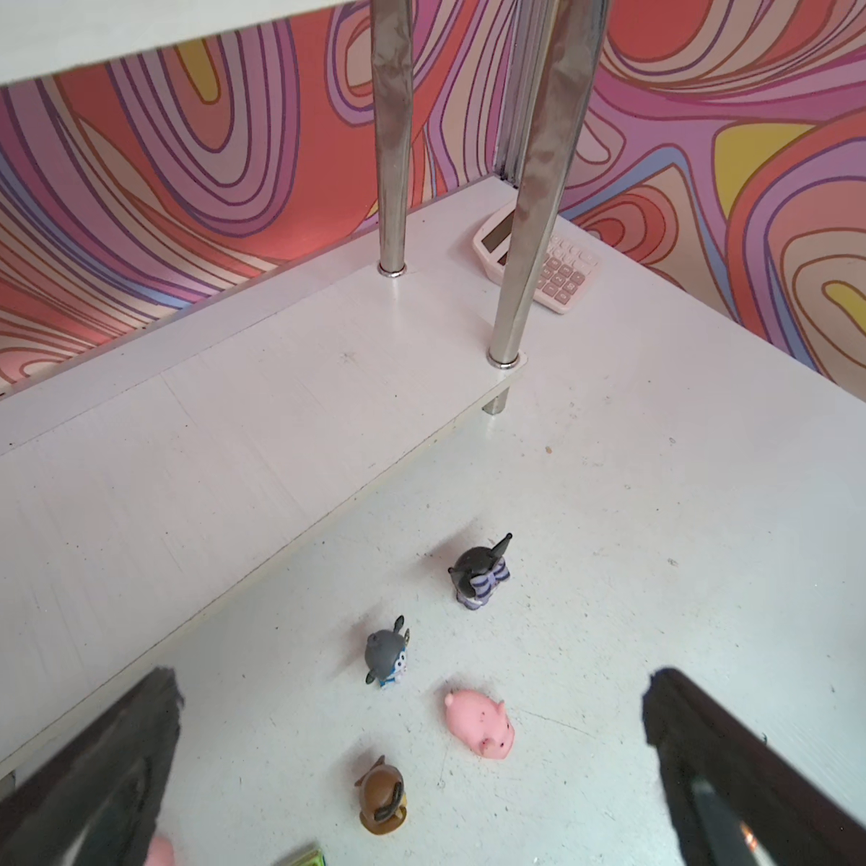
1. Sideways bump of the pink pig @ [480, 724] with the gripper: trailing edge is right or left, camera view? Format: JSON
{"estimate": "left"}
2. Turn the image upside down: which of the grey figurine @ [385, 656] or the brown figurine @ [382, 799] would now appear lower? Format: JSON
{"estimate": "the grey figurine"}
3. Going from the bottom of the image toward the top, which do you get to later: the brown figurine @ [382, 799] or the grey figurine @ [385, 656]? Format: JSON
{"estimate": "the grey figurine"}
